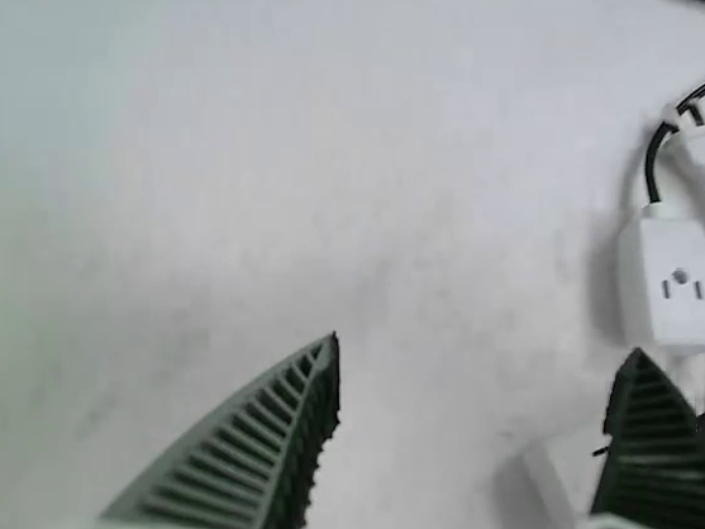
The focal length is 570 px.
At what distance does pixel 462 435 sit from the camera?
0.189 m

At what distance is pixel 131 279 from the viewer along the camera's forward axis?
0.200 m

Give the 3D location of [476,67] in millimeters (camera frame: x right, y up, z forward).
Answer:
(48, 75, 218)

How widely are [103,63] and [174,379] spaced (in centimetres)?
12.3

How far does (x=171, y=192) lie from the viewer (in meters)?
0.208

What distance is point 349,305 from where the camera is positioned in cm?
19.8

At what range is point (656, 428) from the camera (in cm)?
9.8

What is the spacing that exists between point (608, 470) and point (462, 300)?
0.352 ft

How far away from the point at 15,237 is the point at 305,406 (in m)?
0.151

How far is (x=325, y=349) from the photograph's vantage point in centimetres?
11.9

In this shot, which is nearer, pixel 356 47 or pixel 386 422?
pixel 386 422

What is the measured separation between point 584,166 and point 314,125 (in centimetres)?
10.0

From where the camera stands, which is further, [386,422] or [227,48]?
[227,48]

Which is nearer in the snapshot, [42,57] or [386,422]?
[386,422]

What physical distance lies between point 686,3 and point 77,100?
23.9 cm

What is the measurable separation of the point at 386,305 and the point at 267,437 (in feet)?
0.345

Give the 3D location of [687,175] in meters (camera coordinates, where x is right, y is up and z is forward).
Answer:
(0.122, 0.033, 0.209)

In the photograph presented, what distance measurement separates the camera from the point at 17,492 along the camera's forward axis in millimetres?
183

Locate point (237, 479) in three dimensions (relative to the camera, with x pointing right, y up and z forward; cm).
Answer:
(-1.8, -3.3, 9.0)

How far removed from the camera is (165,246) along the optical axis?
20.3 centimetres

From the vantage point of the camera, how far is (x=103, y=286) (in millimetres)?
200
